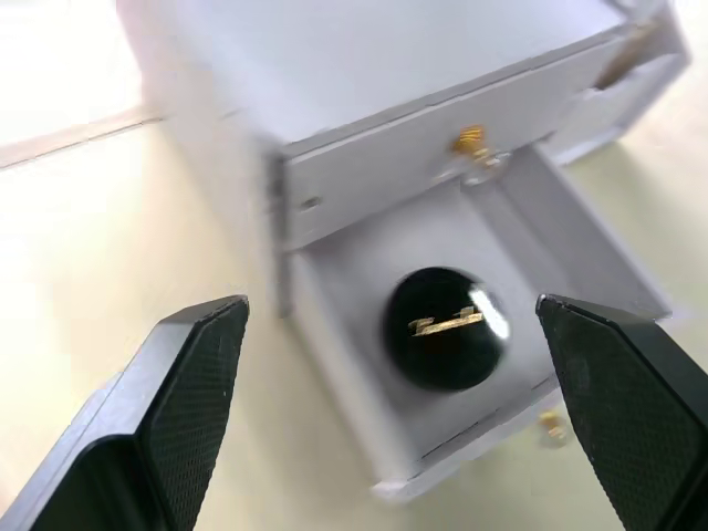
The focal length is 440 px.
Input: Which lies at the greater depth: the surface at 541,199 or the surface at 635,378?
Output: the surface at 541,199
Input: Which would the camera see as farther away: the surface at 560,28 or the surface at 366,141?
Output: the surface at 560,28
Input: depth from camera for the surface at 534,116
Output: about 178 millimetres
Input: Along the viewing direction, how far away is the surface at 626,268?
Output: about 190 millimetres
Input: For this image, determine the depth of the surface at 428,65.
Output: about 132 millimetres
